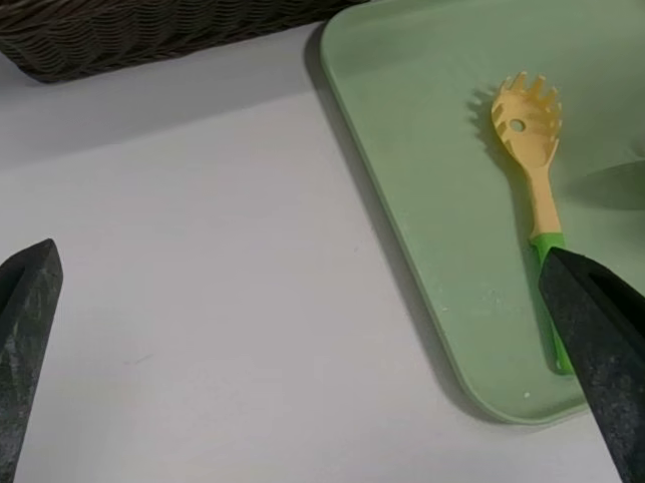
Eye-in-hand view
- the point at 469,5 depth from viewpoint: 44.3 cm
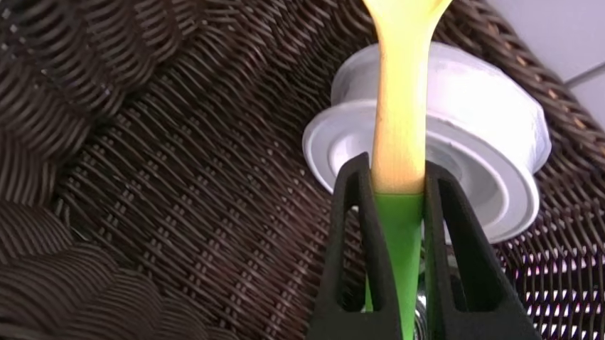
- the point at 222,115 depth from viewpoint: 23.7 cm
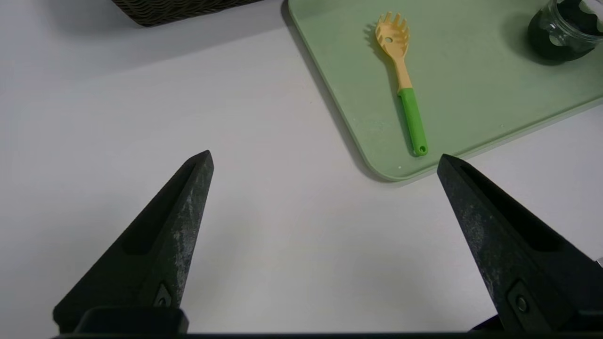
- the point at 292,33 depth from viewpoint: 35.9 cm
